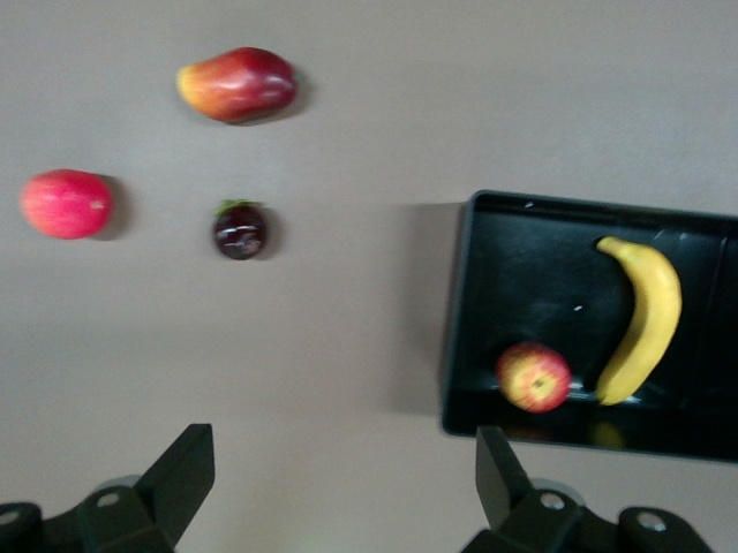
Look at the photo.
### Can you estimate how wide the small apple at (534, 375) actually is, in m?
0.078 meters

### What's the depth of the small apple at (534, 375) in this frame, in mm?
466 millimeters

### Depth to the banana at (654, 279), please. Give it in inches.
18.5 inches

